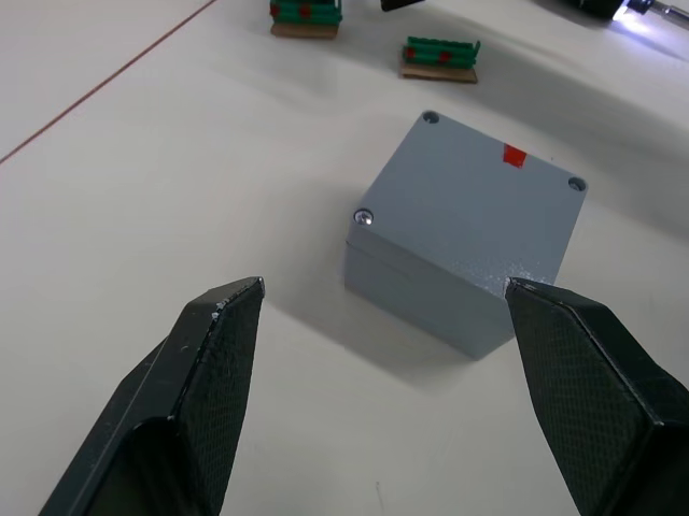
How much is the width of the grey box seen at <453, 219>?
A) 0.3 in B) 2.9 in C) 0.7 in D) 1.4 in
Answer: B) 2.9 in
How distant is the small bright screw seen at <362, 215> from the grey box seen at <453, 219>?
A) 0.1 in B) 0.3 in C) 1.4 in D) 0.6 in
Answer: C) 1.4 in
